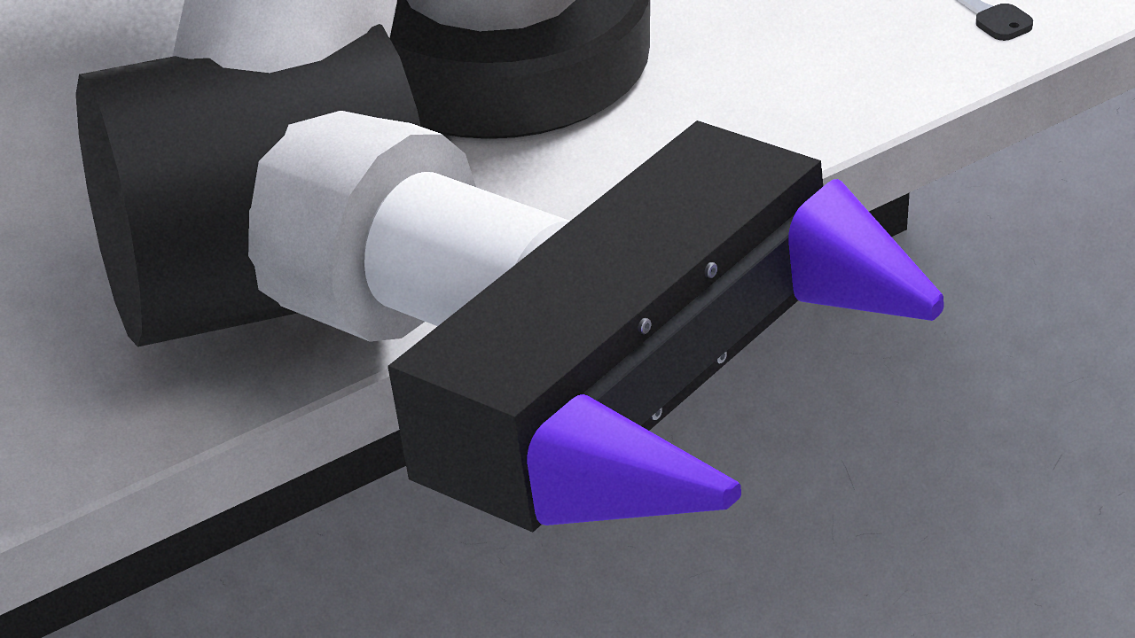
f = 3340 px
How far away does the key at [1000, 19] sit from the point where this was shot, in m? approximately 1.34 meters
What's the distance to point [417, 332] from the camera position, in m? approximately 1.19 meters
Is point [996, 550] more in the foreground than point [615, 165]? no
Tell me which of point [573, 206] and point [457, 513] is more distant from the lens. point [457, 513]
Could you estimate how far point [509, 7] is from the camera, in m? approximately 1.27 meters
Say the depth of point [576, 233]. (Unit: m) approximately 1.06 meters
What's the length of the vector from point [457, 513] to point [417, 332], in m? approximately 1.11 meters
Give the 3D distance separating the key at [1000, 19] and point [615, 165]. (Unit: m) approximately 0.18 meters
